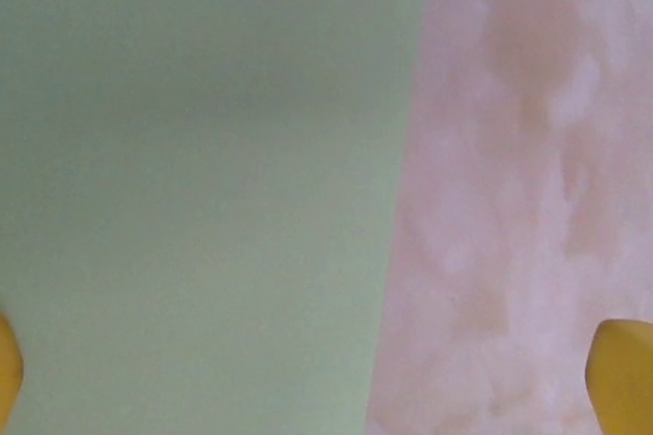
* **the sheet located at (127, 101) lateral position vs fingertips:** left 0.030 m
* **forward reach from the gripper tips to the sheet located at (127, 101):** 0.023 m
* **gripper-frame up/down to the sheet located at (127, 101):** up 0.033 m
